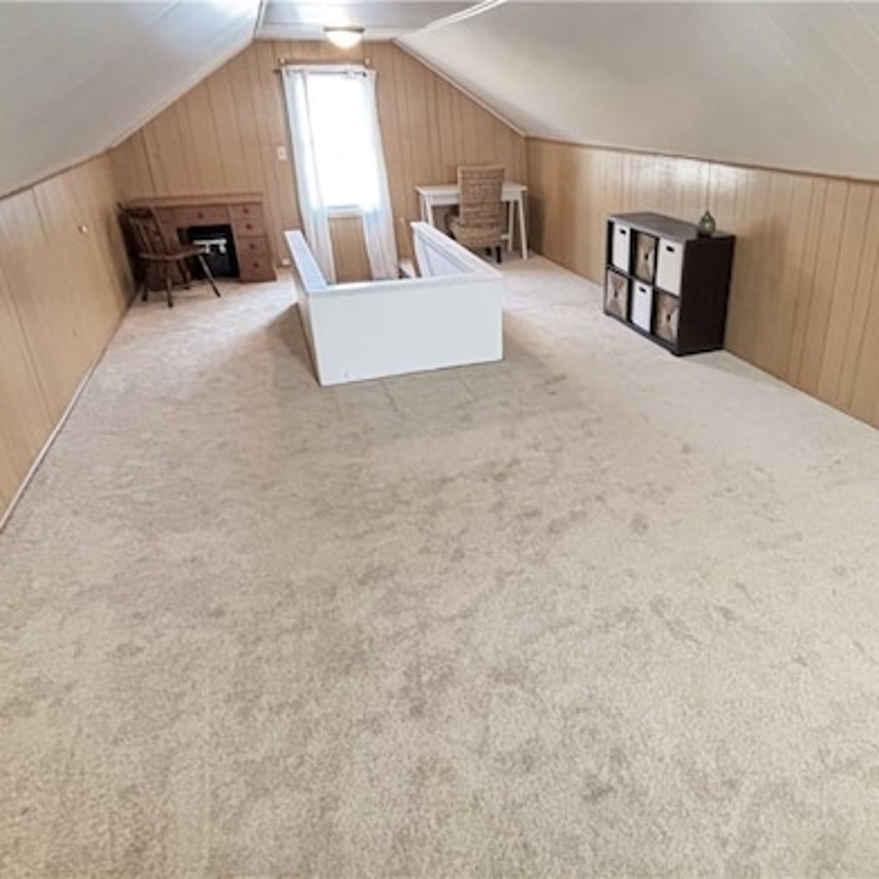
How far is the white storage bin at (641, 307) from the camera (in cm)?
470.7
